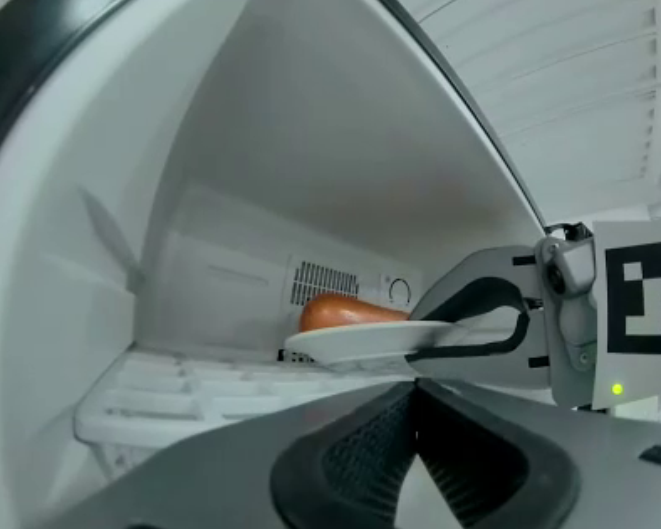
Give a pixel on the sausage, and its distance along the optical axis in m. <348, 314>, 0.178 m
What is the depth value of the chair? not visible
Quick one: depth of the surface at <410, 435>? 0.087 m
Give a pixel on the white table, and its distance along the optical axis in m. not visible
